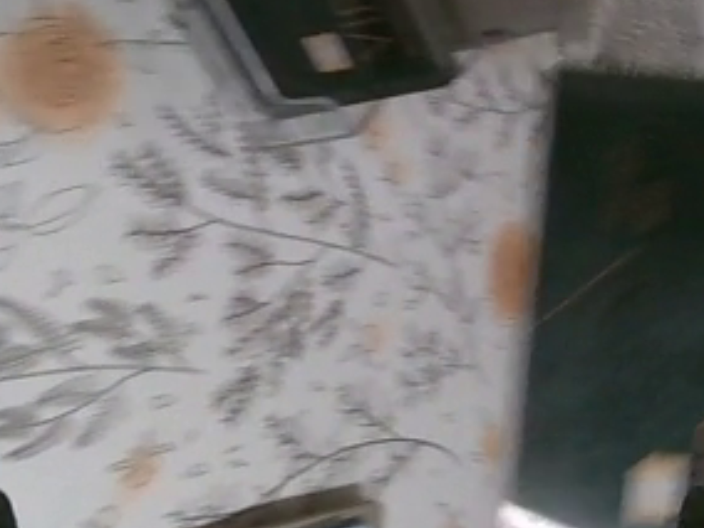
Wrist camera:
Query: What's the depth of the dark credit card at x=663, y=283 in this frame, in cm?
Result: 17.1 centimetres.
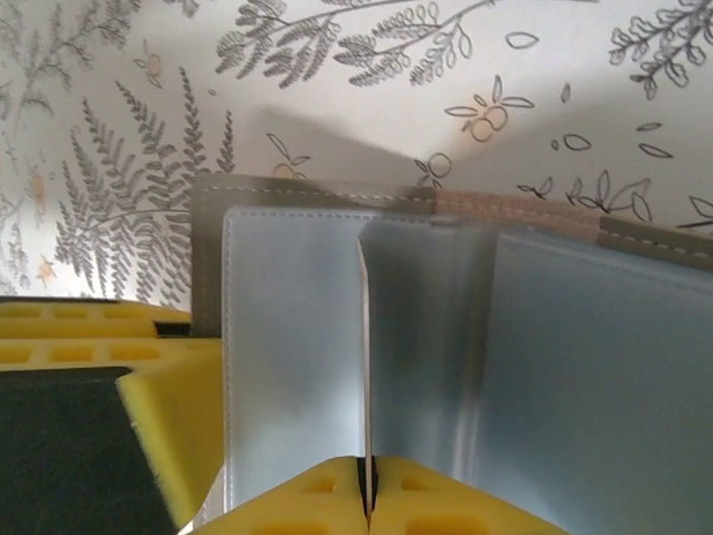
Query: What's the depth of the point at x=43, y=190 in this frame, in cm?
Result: 26.5 centimetres.
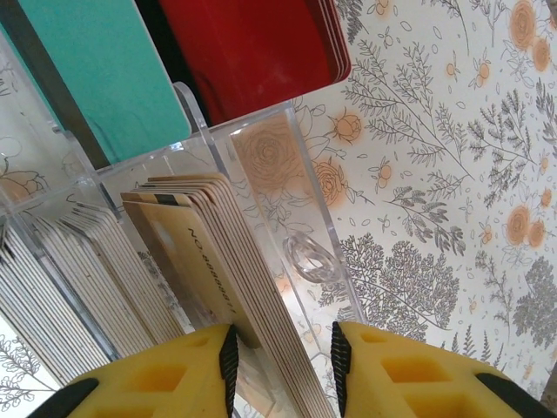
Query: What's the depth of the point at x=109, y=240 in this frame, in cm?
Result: 8.9 centimetres.
